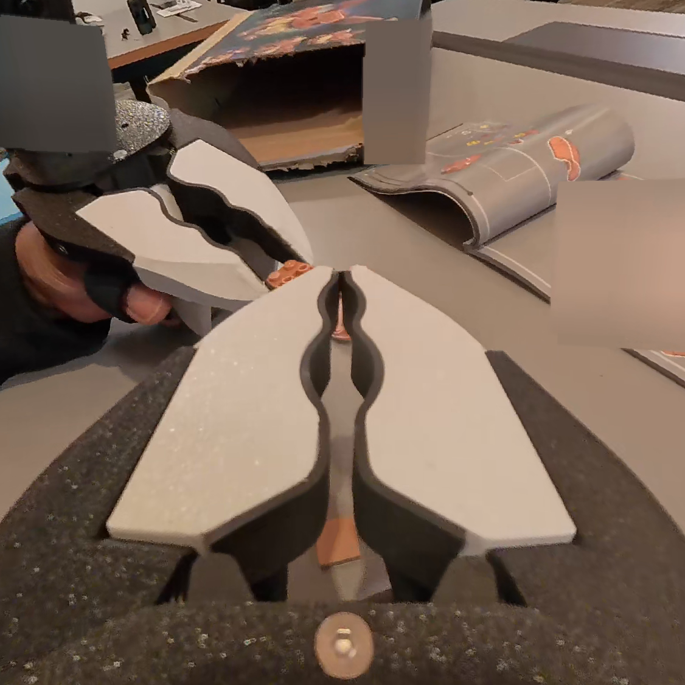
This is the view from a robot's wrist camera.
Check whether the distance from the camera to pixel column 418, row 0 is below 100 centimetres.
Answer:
Yes
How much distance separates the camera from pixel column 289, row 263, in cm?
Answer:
18.7 centimetres
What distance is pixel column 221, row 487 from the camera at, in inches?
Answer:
2.8 inches
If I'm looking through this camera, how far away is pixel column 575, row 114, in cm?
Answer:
31.1 centimetres
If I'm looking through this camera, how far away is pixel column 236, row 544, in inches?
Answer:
2.6 inches
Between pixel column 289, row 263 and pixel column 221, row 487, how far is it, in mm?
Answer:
127 millimetres
